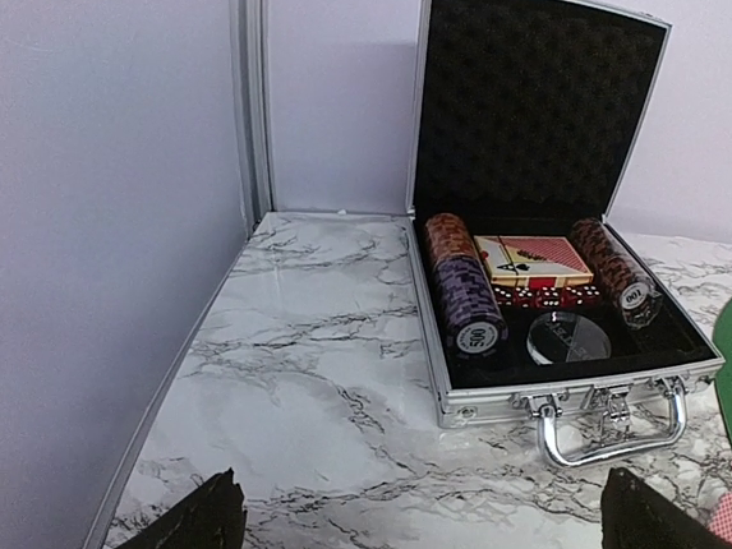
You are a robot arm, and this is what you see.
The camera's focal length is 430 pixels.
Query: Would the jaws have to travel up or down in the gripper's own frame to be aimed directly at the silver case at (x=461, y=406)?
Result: down
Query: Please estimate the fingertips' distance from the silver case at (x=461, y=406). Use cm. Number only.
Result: 13.8
